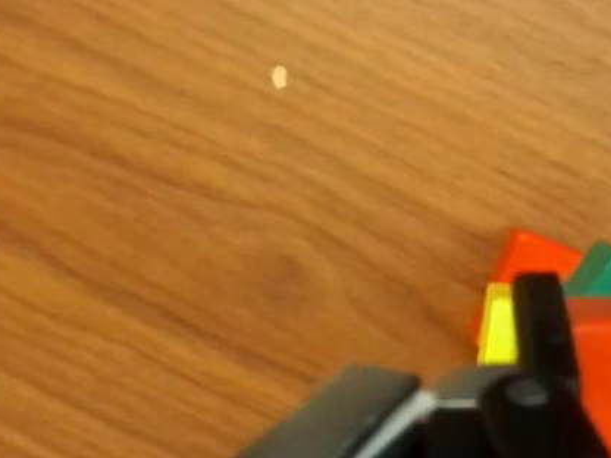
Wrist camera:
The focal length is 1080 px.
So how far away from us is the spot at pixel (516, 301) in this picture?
approx. 15.0 centimetres
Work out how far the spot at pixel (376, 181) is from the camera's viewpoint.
approx. 29.1 centimetres
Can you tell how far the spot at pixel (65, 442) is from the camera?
approx. 30.7 centimetres
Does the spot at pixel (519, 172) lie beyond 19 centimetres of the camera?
yes
